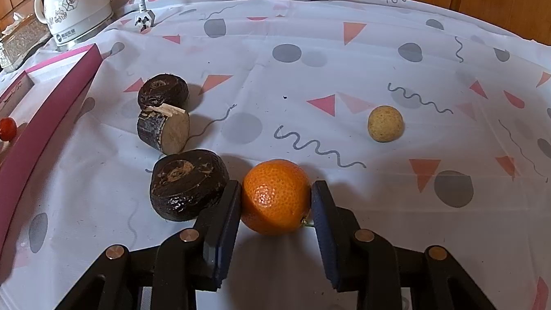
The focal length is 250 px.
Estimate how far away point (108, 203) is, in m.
0.132
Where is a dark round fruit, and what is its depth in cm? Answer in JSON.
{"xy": [166, 88], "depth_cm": 18.7}
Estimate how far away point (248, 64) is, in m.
0.250
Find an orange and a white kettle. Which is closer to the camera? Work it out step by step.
Orange: at (275, 199), depth ~ 11.0 cm
White kettle: at (77, 4), depth ~ 32.5 cm
Depths: 11.0 < 32.5
Closer: orange
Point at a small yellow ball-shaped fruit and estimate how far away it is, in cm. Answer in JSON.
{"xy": [384, 120], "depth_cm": 16.4}
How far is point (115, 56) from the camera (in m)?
0.257
